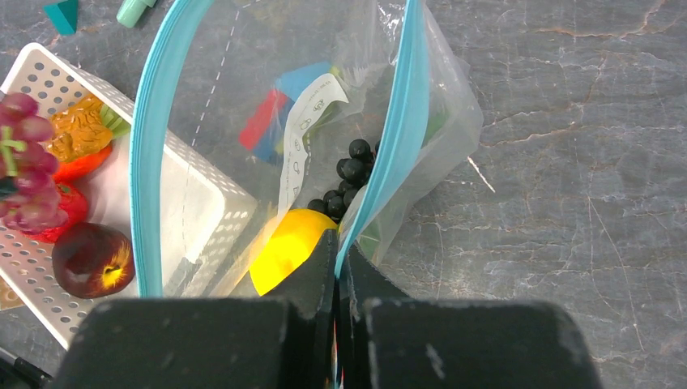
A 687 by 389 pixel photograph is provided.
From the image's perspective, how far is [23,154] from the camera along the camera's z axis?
9.41 inches

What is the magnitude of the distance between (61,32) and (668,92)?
66.8 centimetres

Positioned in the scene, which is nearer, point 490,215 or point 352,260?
point 352,260

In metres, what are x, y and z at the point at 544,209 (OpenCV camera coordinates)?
(0.175, 0.012, 0.301)

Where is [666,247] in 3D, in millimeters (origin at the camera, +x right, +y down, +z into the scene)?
(259, 41, 277)

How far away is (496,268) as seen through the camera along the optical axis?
30.7 centimetres

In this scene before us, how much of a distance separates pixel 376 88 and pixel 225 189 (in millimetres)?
172

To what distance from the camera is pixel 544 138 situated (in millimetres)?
304

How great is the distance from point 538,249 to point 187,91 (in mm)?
399

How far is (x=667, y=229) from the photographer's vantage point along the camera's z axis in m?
0.277

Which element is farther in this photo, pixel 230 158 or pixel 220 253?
pixel 230 158

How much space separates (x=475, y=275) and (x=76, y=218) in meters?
0.431

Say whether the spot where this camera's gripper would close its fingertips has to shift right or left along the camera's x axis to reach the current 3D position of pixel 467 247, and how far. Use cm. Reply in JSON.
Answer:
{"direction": "right", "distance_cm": 11.5}

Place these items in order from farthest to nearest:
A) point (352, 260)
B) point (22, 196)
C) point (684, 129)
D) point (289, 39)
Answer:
point (289, 39), point (684, 129), point (22, 196), point (352, 260)

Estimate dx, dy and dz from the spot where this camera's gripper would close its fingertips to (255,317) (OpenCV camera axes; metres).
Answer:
(-0.007, -0.005, -0.116)

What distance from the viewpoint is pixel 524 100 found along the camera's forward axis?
0.310 m

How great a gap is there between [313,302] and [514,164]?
287mm

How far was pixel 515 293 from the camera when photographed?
0.302 metres

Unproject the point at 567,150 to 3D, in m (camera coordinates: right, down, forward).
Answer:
(0.194, -0.039, 0.299)

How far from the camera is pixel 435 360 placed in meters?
0.031

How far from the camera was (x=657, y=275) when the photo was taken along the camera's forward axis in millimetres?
277

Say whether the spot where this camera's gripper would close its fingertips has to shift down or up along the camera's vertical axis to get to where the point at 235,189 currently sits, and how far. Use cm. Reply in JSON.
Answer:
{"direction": "up", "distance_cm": 2.3}

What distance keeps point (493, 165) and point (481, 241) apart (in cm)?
6.8

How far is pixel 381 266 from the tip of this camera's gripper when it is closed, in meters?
0.195

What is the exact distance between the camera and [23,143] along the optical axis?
23.7 cm

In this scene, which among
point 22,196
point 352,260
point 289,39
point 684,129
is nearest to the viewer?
point 352,260

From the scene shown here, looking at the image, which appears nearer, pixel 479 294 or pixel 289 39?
pixel 479 294
